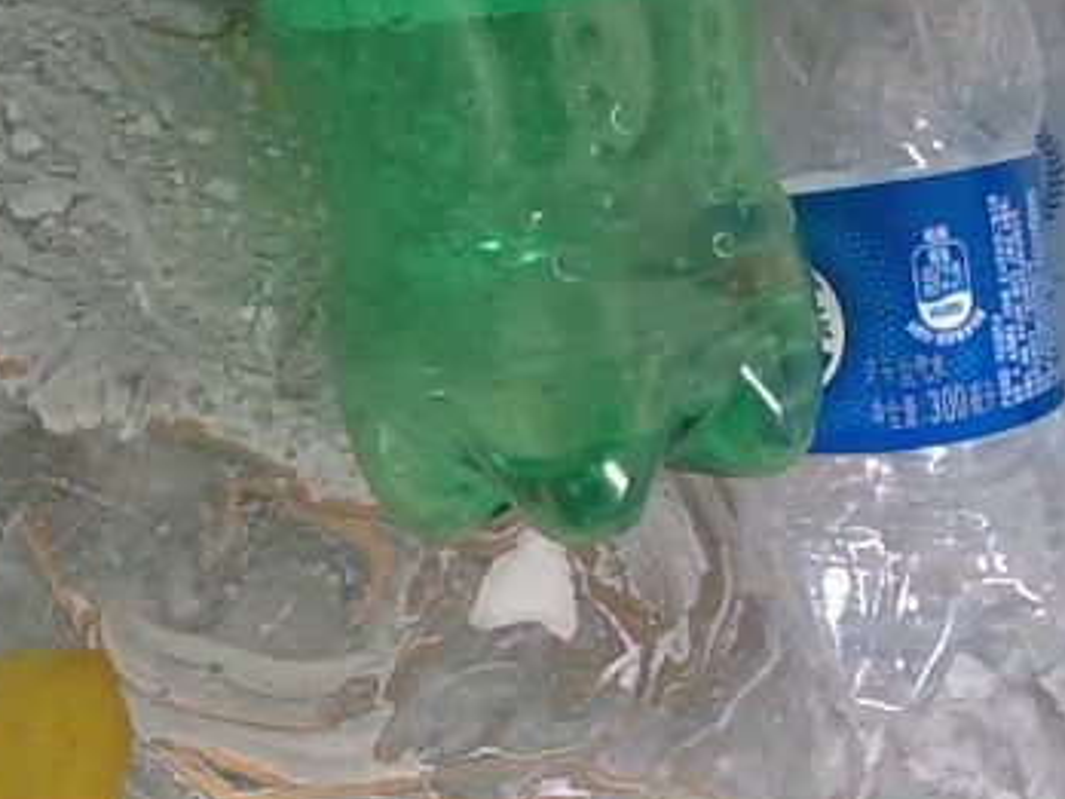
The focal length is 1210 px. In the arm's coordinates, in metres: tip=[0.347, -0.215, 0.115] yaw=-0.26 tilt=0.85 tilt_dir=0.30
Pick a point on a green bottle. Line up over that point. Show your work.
Green bottle: pixel (521, 105)
Going straight down, the gripper lands at: (230, 496)
Error right in the picture ≈ 0.010 m
Error up in the picture ≈ 0.050 m
Picture right, in the arm's axes = (cos(yaw), sin(yaw)) = (cos(-0.26), sin(-0.26)) = (0.966, -0.257)
Picture up, in the arm's axes = (-sin(yaw), cos(yaw)) = (0.257, 0.966)
Move = error right * picture right + error up * picture up = 0.010 * (0.966, -0.257) + 0.050 * (0.257, 0.966) = (0.023, 0.046) m
Target = tip + move = (0.347, -0.215) + (0.023, 0.046) = (0.370, -0.169) m
Distance to move = sqrt(0.023^2 + 0.046^2) = 0.051 m
Already lined up (within 0.02 m)? 0.051 >= 0.02, so no
